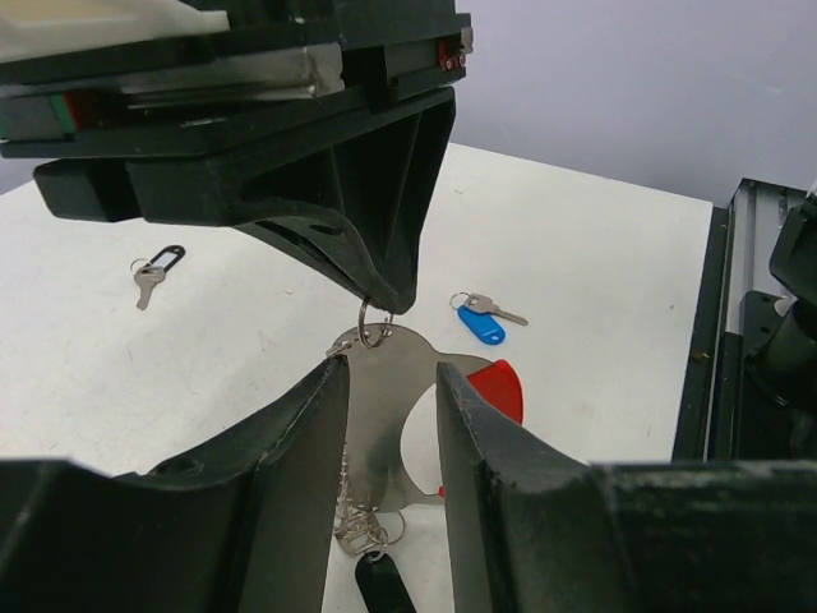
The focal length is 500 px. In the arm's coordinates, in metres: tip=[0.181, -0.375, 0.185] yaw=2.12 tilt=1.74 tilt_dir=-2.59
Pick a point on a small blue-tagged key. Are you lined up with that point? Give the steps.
Small blue-tagged key: at (480, 325)
Going straight down, the gripper lands at: (389, 369)
Gap right in the picture ~ 0.062 m
Gap up in the picture ~ 0.195 m
Picture right, in the arm's axes = (cos(yaw), sin(yaw)) = (cos(2.12), sin(2.12)) = (-0.522, 0.853)
Picture up, in the arm's axes = (-sin(yaw), cos(yaw)) = (-0.853, -0.522)
Move = gap right * picture right + gap up * picture up = 0.062 * (-0.522, 0.853) + 0.195 * (-0.853, -0.522) = (-0.199, -0.049) m
Goal = tip + move = (0.181, -0.375) + (-0.199, -0.049) = (-0.018, -0.424) m
Distance to move = sqrt((-0.199)**2 + (-0.049)**2) = 0.205 m
Lined up (within 0.02 m)? 0.205 >= 0.02, so no
